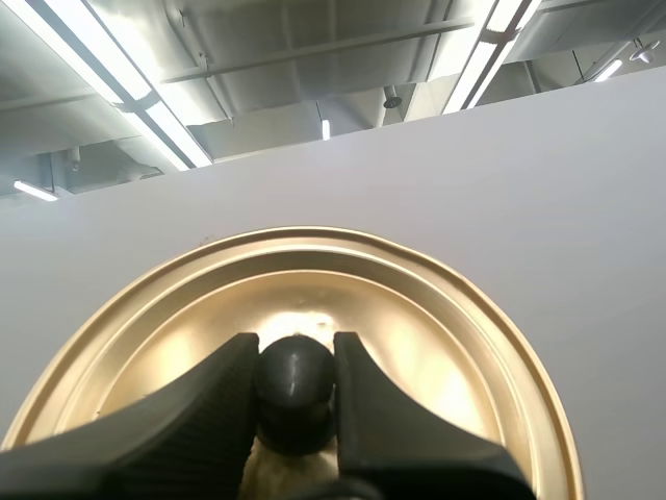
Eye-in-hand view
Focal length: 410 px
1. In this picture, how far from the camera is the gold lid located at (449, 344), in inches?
5.9 inches
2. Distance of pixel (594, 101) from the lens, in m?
0.456 metres
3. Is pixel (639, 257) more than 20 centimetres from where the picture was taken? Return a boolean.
true
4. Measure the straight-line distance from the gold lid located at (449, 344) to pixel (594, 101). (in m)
0.444 metres
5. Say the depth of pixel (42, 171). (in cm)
310.1 centimetres
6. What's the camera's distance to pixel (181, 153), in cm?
271.2 centimetres
